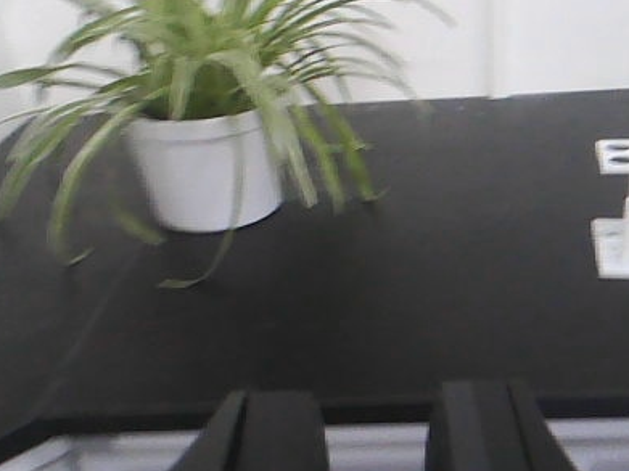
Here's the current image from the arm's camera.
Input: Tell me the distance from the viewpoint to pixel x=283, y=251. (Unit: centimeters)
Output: 80.6 centimeters
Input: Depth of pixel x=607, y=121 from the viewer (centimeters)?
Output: 106.8 centimeters
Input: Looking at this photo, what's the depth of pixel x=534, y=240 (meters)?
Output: 0.778 meters
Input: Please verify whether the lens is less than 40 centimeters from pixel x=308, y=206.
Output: nope
